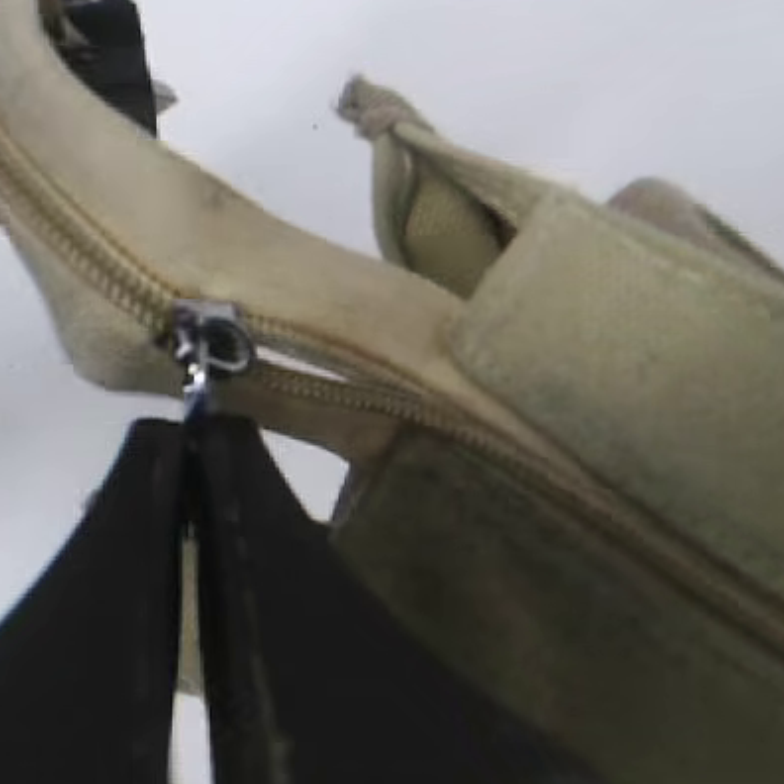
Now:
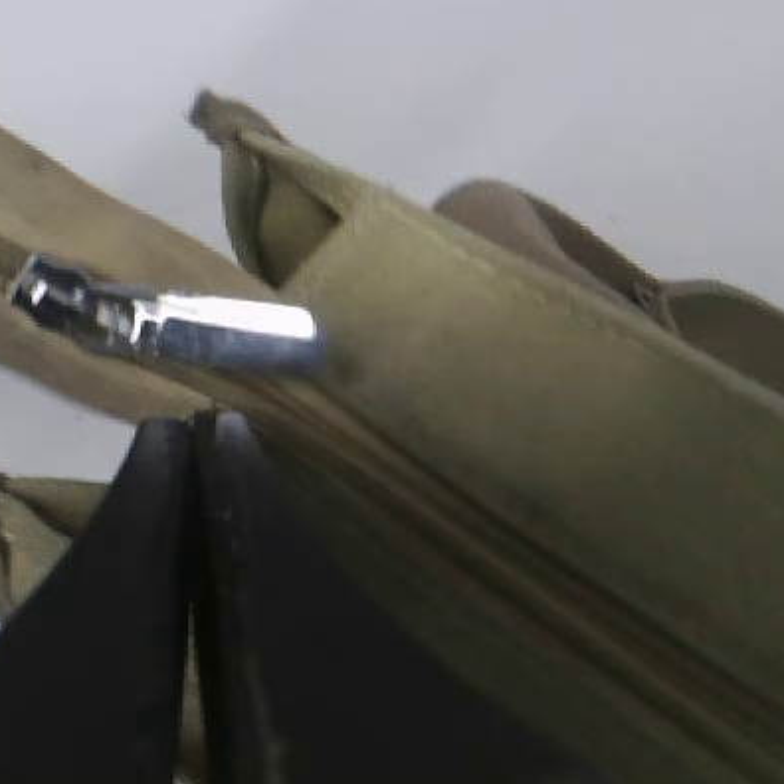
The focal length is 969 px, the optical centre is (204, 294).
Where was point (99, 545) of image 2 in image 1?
on the gripper
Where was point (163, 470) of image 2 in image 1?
on the gripper
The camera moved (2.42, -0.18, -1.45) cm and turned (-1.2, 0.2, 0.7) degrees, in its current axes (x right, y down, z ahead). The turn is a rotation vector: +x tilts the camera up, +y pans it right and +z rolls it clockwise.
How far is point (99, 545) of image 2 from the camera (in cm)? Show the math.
In image 1: it moves with the camera, so can't triangulate
Estimated depth ≈ 8.7 cm
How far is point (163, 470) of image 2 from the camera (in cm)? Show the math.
In image 1: it moves with the camera, so can't triangulate
Estimated depth ≈ 10.1 cm
